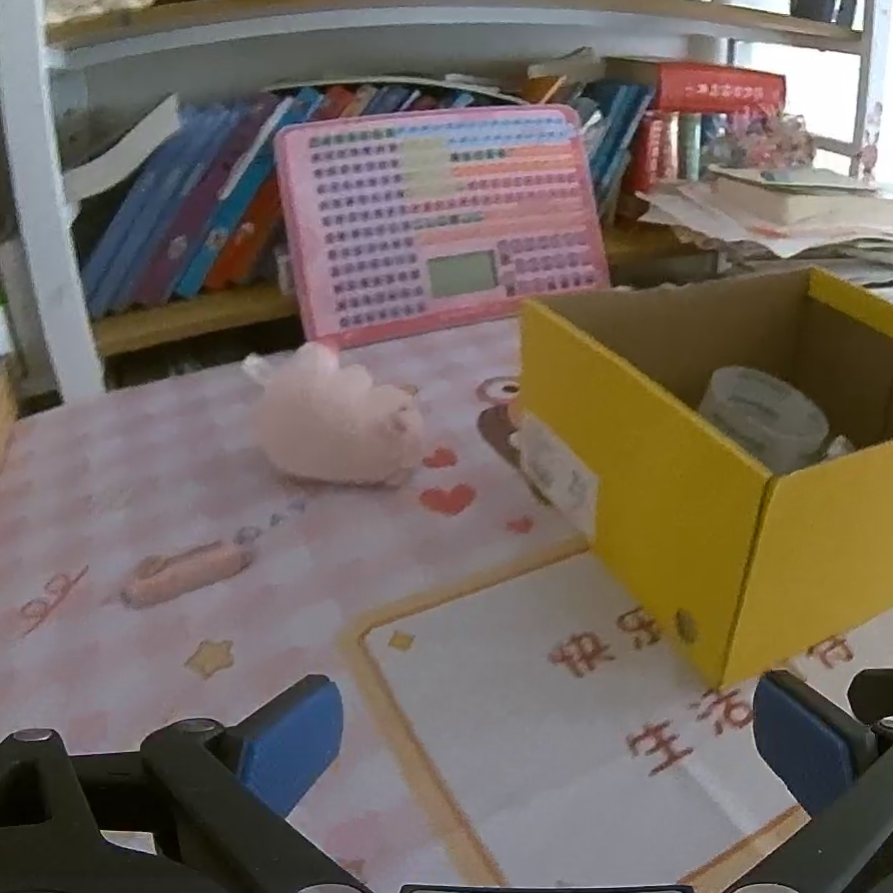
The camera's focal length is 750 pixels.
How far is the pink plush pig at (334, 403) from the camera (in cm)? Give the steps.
Actual span ≈ 8.7 cm
Endpoints: (334, 349), (334, 484)
Span in the image = 484 − 349 = 135 px
Distance = focal length × actual span ÷ span in the image = 750 × 8.7 ÷ 135 = 48.3 cm
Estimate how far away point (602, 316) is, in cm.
45.4
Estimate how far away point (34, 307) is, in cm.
57.4
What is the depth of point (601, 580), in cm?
40.5
